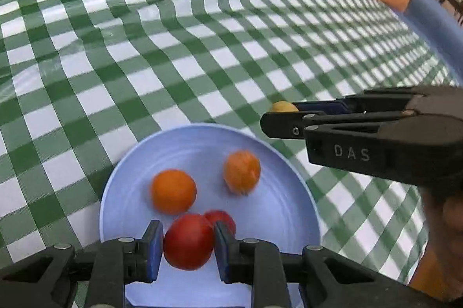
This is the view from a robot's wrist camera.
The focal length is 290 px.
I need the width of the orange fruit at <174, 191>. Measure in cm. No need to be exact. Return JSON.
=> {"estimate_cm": 4}
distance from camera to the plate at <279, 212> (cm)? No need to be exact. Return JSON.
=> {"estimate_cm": 28}
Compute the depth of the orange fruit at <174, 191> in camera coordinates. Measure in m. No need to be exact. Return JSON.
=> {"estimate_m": 0.24}
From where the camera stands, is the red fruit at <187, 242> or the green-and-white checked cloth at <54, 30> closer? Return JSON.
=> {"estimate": "red fruit"}
